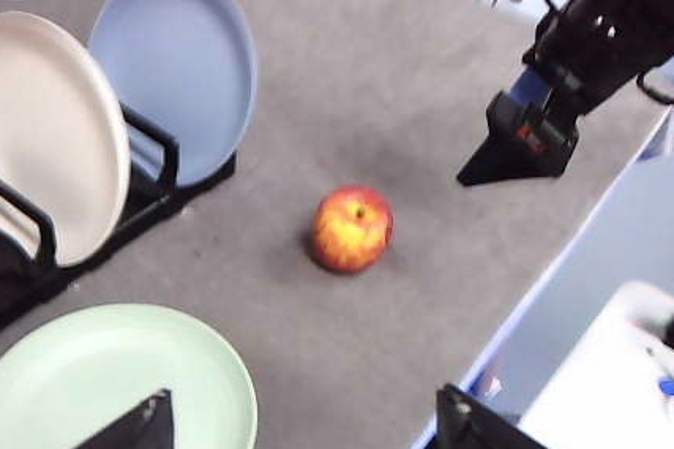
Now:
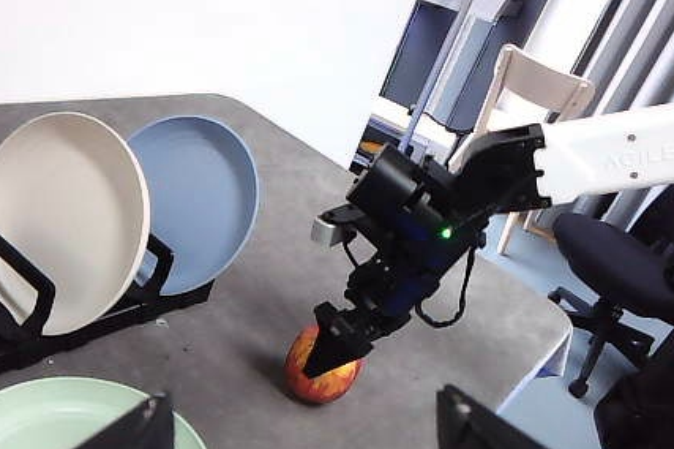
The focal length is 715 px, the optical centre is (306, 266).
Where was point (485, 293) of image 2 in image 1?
hidden
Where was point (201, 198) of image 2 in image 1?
[197, 65]
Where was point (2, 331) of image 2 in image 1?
[18, 269]
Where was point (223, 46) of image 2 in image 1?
out of view
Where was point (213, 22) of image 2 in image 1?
out of view
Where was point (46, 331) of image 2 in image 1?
[60, 261]
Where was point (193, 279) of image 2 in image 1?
[208, 160]
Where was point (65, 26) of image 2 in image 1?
out of view
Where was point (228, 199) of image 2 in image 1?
[225, 62]
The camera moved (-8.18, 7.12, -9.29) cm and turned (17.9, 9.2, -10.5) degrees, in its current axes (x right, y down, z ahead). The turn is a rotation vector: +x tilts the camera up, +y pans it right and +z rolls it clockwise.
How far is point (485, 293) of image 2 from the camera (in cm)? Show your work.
Match in image 1: hidden, so can't triangulate
Depth ≈ 107.8 cm
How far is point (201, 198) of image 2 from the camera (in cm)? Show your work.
Match in image 1: (197, 65)
Lens distortion: small
Corrected for the turn = (197, 65) rotated by (-17.9, -9.2, 10.5) degrees = (101, 263)
Parallax in x = 101 - 201 = -100 px
Pixels from centre = 101 - 306 = -205 px
Depth = (focal length × move right - pixels from centre × move ahead) / parallax = (715 × (-8.18) - (-205) × (-9.29)) / (-100) = (-5848.7 - 1904.45) / (-100) = -7753.15 / (-100) = 77.5 cm
